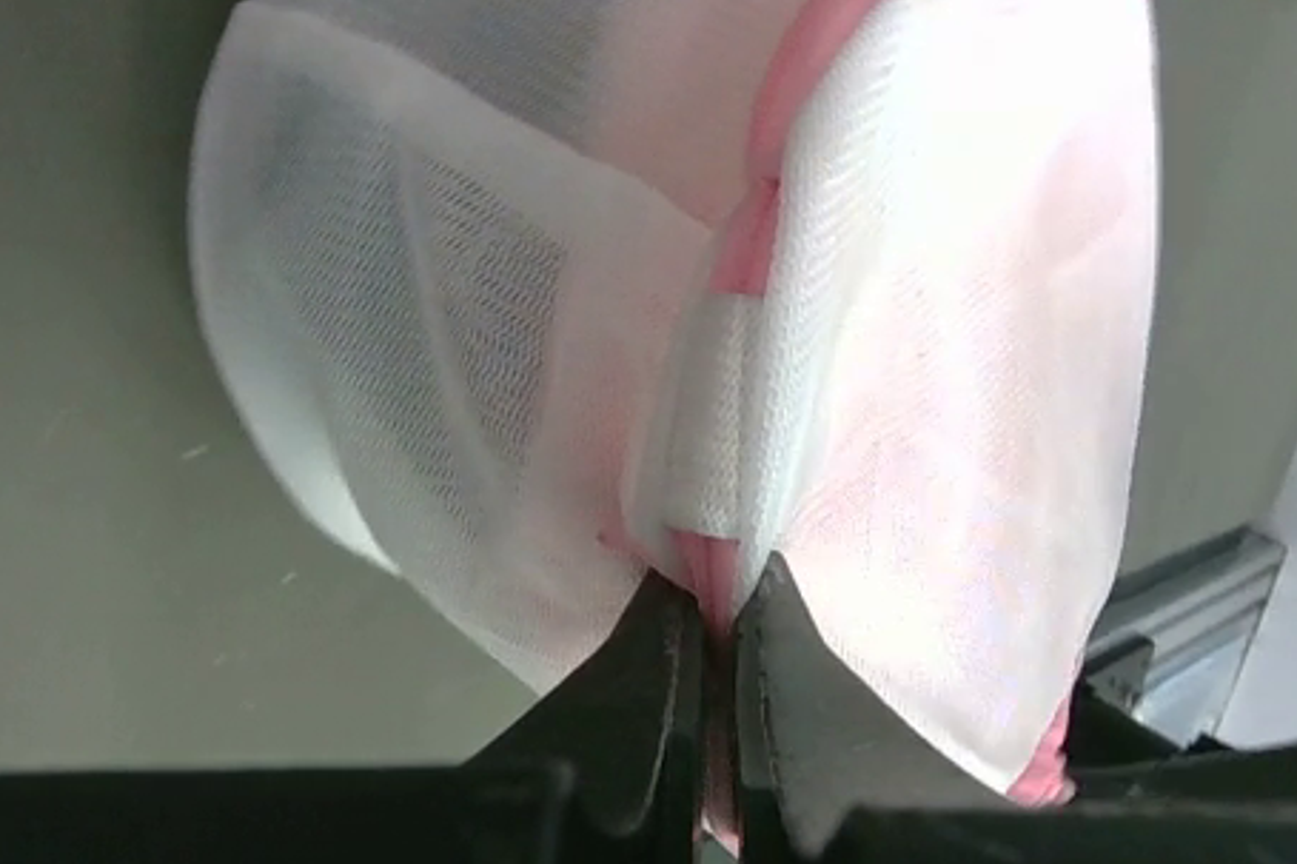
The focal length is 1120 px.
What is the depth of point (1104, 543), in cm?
23.7
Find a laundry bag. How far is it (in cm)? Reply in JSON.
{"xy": [677, 161], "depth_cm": 13.9}
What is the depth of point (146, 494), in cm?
22.1
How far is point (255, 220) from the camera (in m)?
0.180
